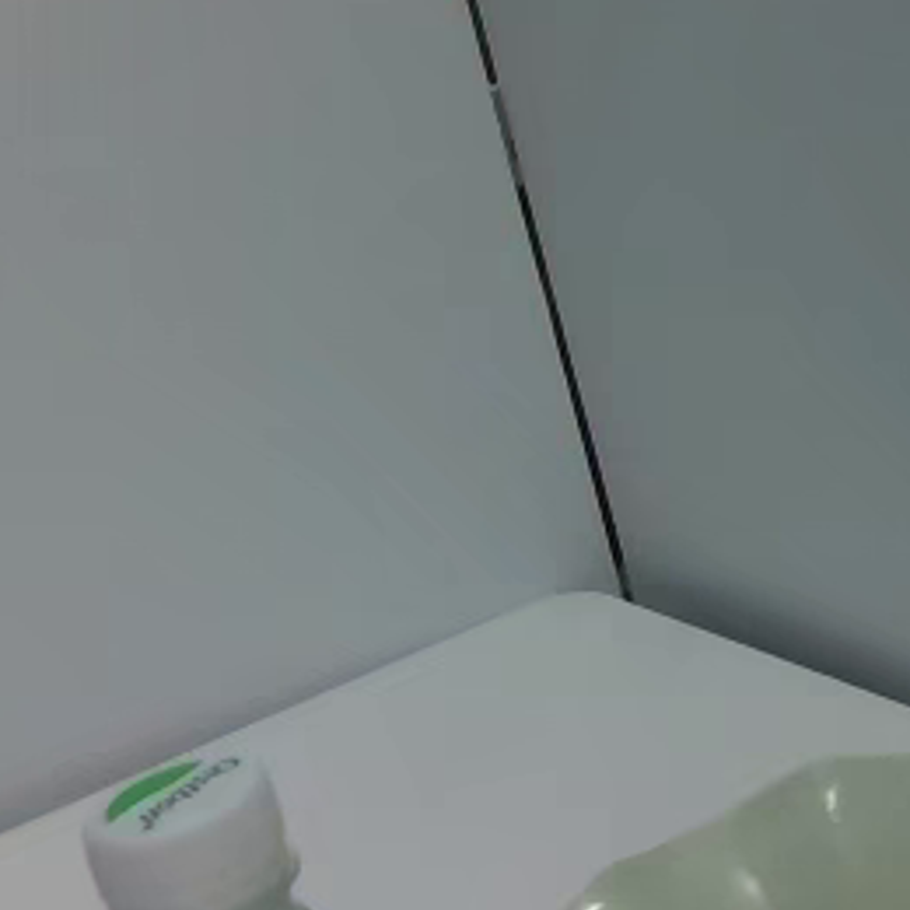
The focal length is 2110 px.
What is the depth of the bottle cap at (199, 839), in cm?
32.8
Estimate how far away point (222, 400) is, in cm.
87.9
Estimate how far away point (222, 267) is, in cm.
87.3
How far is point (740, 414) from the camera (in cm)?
81.4
